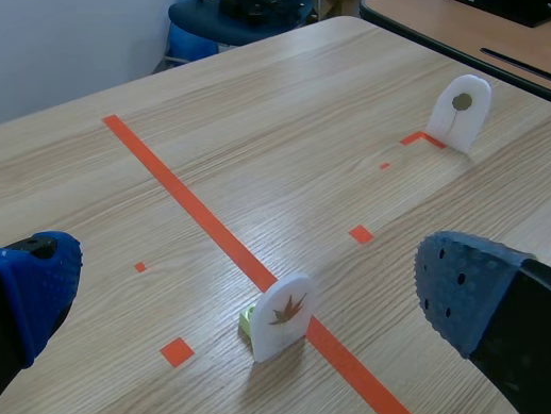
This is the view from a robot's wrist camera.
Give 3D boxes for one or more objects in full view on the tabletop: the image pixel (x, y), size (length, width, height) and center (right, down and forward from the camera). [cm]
- white rounded plastic stand: [281, 316], [5.2, 1.6, 8.3], [0.5, 8.3, 30.1] cm

